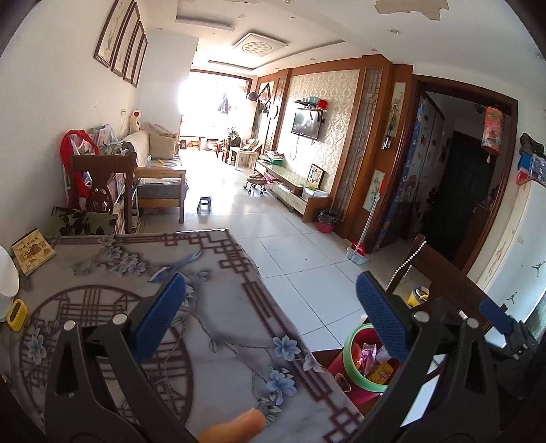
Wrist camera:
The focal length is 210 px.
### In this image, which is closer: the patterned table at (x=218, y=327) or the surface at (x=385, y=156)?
The patterned table at (x=218, y=327)

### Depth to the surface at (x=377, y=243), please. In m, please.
2.36 m

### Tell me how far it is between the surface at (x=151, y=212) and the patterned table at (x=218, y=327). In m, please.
2.20 m

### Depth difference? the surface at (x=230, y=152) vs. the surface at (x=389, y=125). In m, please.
2.86 m

